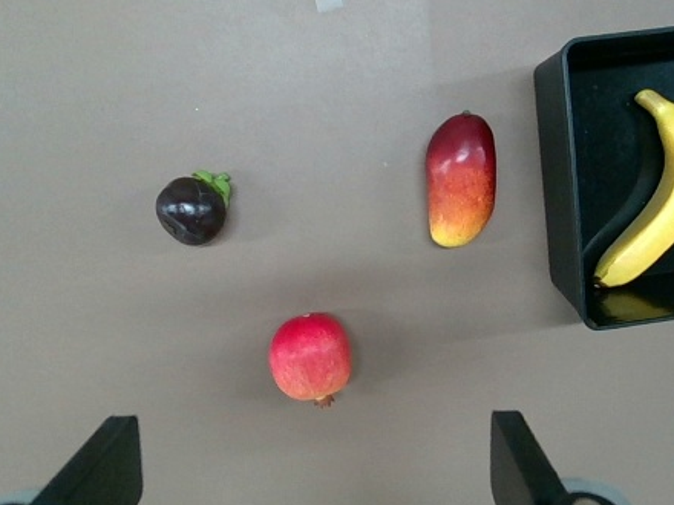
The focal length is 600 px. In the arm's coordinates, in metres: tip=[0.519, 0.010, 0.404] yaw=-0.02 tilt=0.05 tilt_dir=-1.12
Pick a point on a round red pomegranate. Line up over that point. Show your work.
Round red pomegranate: at (310, 357)
Spot straight below the gripper: (337, 211)
Offset right in the image: about -0.028 m
Offset up in the image: about -0.123 m
Image right, in the arm's axes = (cos(yaw), sin(yaw)) = (cos(-0.02), sin(-0.02)) = (1.000, -0.020)
Image up, in the arm's axes = (-sin(yaw), cos(yaw)) = (0.020, 1.000)
Move = offset right * image right + offset up * image up = -0.028 * (1.000, -0.020) + (-0.123) * (0.020, 1.000) = (-0.030, -0.122) m
New position = tip + move = (0.519, 0.010) + (-0.030, -0.122) = (0.489, -0.112) m
Distance to move = sqrt((-0.030)^2 + (-0.122)^2) = 0.126 m
Lined up before the move (within 0.02 m)? 0.126 >= 0.02, so no
